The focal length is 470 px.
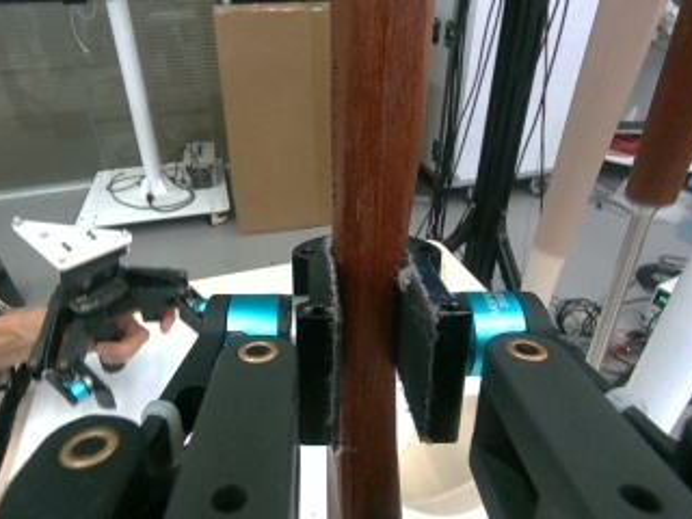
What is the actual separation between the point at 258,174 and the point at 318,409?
1.895 metres

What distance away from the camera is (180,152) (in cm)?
244.8

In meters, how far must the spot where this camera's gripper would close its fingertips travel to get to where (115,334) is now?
0.404

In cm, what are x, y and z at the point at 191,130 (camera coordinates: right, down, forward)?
(-83.7, -69.5, 248.1)

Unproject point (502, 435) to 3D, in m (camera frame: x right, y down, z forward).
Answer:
(0.023, 0.026, 0.070)

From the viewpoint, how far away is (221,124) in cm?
251.4

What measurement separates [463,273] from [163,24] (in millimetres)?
2134

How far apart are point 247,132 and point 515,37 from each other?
3.304 feet

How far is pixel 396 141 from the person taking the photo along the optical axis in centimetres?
7.6

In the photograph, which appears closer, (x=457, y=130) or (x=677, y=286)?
(x=677, y=286)

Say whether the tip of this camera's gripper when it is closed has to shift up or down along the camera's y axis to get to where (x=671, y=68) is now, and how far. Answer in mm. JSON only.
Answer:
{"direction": "up", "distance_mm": 65}

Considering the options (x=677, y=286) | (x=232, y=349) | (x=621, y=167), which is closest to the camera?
(x=232, y=349)

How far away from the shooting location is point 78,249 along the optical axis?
1.168 feet

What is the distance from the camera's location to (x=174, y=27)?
2.198m

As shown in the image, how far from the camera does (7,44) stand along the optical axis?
2038mm

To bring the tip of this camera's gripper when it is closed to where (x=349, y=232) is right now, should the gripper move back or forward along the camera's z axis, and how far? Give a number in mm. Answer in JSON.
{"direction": "back", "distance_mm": 30}

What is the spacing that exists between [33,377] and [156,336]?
0.741 ft

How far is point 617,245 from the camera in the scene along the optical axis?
78.83 inches

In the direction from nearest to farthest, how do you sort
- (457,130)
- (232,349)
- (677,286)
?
(232,349) < (677,286) < (457,130)

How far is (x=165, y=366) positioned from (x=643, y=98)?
287.1 cm

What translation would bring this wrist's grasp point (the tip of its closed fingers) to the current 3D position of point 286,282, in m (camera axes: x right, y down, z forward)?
(-0.089, 0.027, 0.570)

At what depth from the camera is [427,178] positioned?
2374 millimetres

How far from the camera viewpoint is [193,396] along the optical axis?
0.070 metres

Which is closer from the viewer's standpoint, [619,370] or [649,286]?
[619,370]

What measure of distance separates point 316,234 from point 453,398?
1.957 metres

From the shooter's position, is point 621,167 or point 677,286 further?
point 621,167

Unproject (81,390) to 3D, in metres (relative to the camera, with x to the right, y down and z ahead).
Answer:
(-0.199, 0.098, 0.338)
